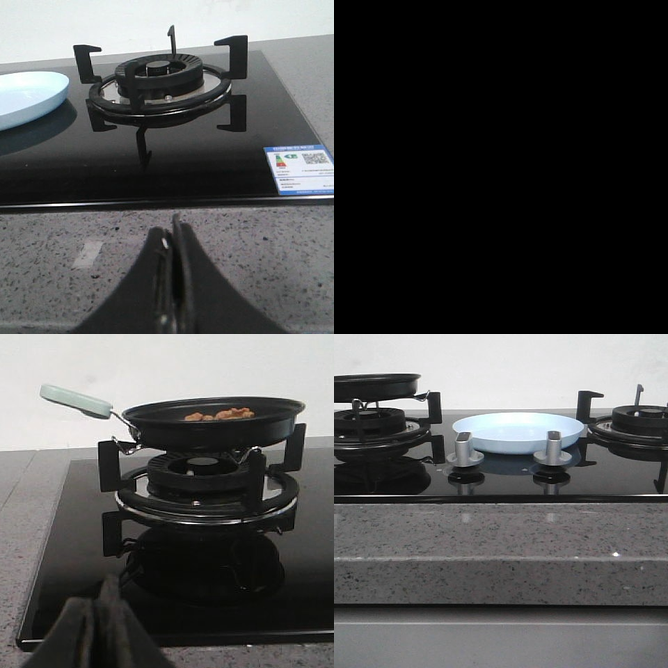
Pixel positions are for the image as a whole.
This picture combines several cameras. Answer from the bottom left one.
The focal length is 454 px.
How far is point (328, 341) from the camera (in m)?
0.659
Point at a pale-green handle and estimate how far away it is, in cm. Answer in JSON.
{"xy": [75, 401], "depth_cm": 38.4}
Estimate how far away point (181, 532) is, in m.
0.378
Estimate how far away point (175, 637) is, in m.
0.251
